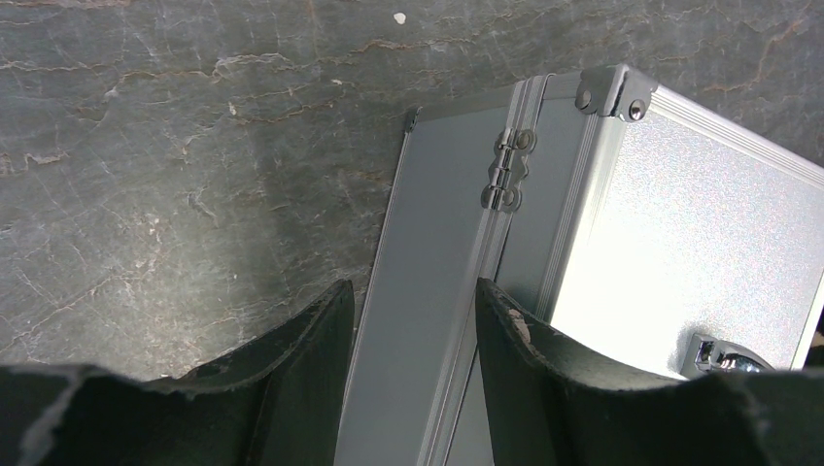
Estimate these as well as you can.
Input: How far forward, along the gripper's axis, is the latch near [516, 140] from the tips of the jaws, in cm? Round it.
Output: About 4 centimeters.
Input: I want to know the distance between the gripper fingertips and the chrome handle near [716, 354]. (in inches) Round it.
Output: The gap is 4 inches.
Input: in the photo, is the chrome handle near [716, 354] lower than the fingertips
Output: Yes.
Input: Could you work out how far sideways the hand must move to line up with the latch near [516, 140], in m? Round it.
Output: Looks like 0.04 meters right.
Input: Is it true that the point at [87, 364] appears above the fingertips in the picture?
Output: No.
